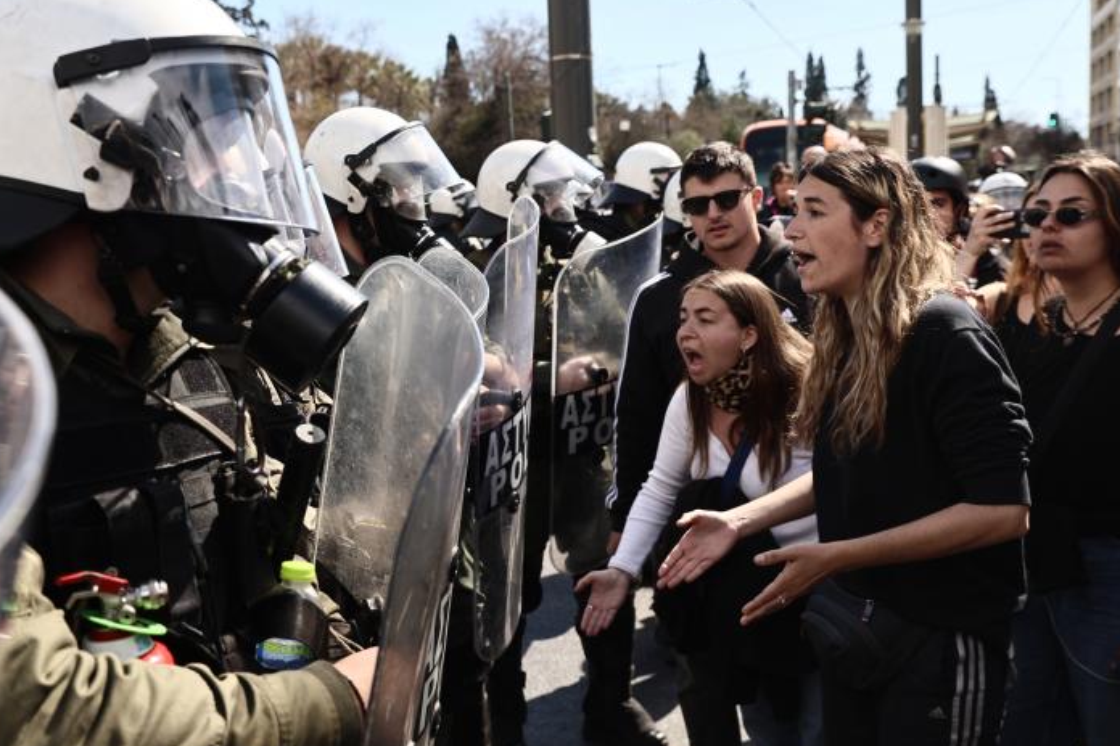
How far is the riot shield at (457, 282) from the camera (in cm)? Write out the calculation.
Opposite edges: (421, 254), (485, 319)
Actual size ≈ 19.6 cm
Size in pixels = sqrt((485 - 421)^2 + (319 - 254)^2) = 91 px
Focal length ≈ 1140 px
Distance = focal length * actual size / size in pixels = 1140 * 19.6 / 91 = 245.5 cm
